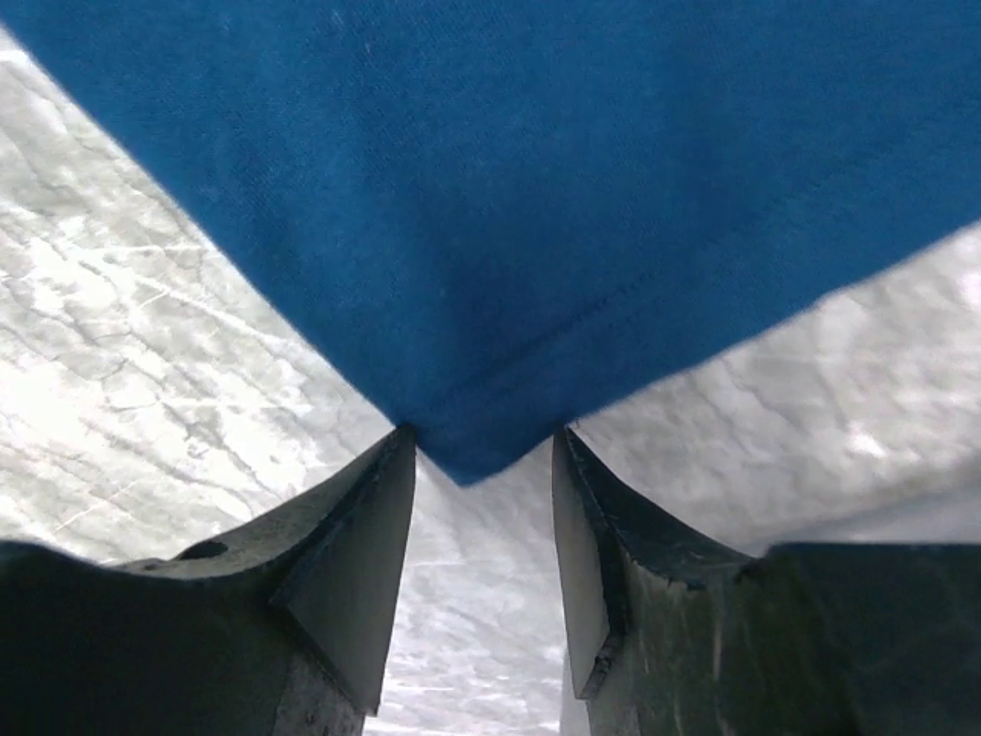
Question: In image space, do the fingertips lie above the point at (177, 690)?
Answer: Yes.

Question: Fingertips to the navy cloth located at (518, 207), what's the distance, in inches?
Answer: Around 2.4 inches to the navy cloth.

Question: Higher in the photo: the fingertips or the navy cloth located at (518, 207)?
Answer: The navy cloth located at (518, 207) is higher in the photo.

